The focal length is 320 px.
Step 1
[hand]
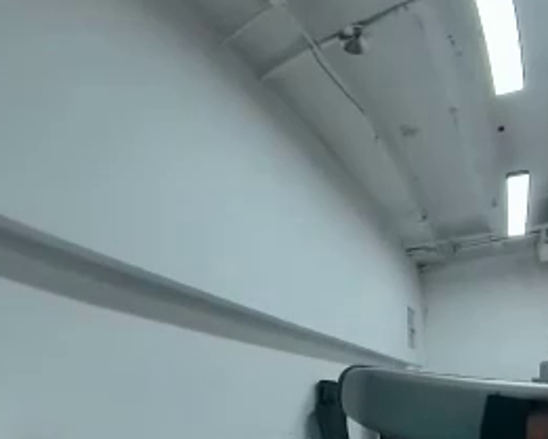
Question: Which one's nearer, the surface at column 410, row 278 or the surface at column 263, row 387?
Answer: Of the surface at column 410, row 278 and the surface at column 263, row 387, the lower depth value goes to the surface at column 263, row 387.

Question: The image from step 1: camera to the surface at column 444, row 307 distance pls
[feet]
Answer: The surface at column 444, row 307 has a depth from the camera of 14.8 feet.

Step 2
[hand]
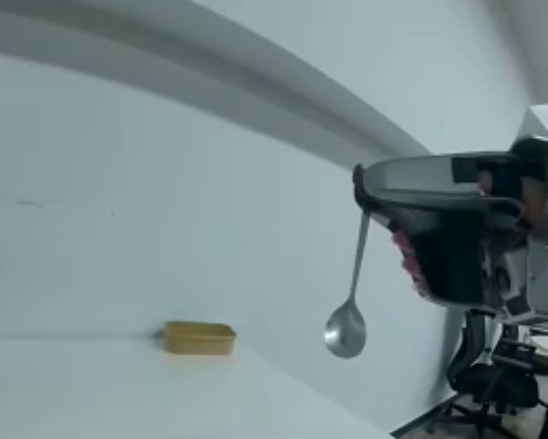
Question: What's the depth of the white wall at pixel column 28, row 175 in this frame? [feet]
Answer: Looking through the camera, the white wall at pixel column 28, row 175 is about 1.9 feet away.

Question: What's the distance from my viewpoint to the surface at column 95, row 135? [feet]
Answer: Relative to the camera, the surface at column 95, row 135 sits at a depth of 2.2 feet.

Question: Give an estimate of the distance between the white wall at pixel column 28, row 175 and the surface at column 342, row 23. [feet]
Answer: A straight line from the white wall at pixel column 28, row 175 to the surface at column 342, row 23 would be 3.1 feet long.

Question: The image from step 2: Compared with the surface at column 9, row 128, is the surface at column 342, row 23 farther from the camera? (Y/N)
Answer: Y

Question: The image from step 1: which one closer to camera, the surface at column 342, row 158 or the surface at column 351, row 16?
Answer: Checking the surface at column 342, row 158 against the surface at column 351, row 16, the one with less depth is the surface at column 351, row 16.

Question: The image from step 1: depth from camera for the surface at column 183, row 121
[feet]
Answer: Looking through the camera, the surface at column 183, row 121 is about 5.6 feet away.

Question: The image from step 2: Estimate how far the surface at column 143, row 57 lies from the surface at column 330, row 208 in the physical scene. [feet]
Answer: Taking depth into account, the surface at column 330, row 208 and the surface at column 143, row 57 are 2.4 feet apart.

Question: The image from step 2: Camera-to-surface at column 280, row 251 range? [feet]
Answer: From the lens, the surface at column 280, row 251 is about 3.2 feet away.

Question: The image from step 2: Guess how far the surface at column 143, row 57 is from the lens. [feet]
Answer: The surface at column 143, row 57 lies at roughly 2.5 feet from the camera.

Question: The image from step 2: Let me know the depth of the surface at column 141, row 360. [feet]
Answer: The surface at column 141, row 360 appears at a camera distance of 1.9 feet.

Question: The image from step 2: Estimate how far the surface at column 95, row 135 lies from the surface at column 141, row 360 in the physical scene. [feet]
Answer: Between the surface at column 141, row 360 and the surface at column 95, row 135, the distance is 1.7 feet.

